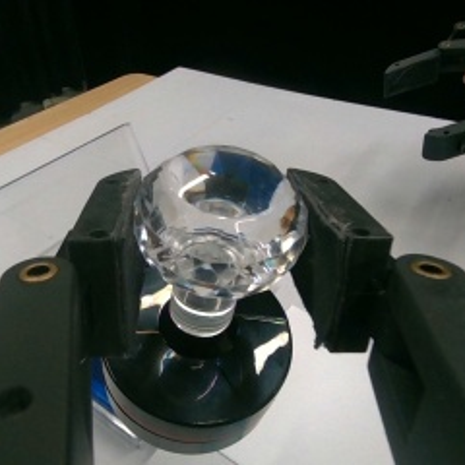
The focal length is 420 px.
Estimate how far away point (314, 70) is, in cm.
99.7
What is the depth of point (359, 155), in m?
0.431
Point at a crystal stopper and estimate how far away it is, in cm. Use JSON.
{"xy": [217, 206], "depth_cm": 9.3}
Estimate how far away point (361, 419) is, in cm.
21.4
